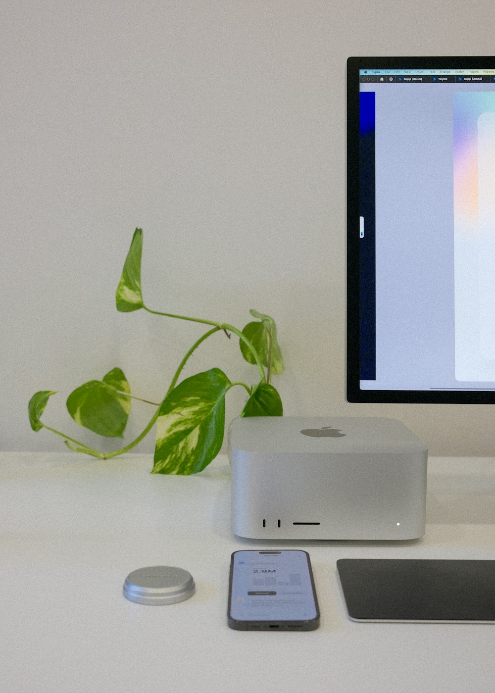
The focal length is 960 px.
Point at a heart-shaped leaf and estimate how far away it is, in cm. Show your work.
Pixel: (190, 423)
Opposite edges: (170, 473), (216, 368)
Span in pixels = √((216 − 170)² + (473 − 368)²) = 115 px
True span ≈ 11.8 cm
Depth = focal length × true span ÷ span in pixels = 960 × 11.8 ÷ 115 = 98.5 cm
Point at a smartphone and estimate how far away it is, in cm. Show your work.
Pixel: (272, 591)
Opposite edges: (229, 580), (318, 604)
Span in pixels = √((318 − 229)² + (604 − 580)²) = 92 px
True span ≈ 7.3 cm
Depth = focal length × true span ÷ span in pixels = 960 × 7.3 ÷ 92 = 76.2 cm
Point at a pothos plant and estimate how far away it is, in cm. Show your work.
Pixel: (182, 399)
Opposite edges: (32, 426), (282, 362)
Span in pixels = √((282 − 32)² + (426 − 362)²) = 258 px
True span ≈ 28.2 cm
Depth = focal length × true span ÷ span in pixels = 960 × 28.2 ÷ 258 = 104.9 cm
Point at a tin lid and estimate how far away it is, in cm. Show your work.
Pixel: (159, 585)
Opposite edges: (123, 586), (194, 584)
Span in pixels = √((194 − 123)² + (586 − 584)²) = 71 px
True span ≈ 5.7 cm
Depth = focal length × true span ÷ span in pixels = 960 × 5.7 ÷ 71 = 77.1 cm
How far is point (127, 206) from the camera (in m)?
1.239
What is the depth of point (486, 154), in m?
0.928
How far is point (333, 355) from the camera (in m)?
1.239
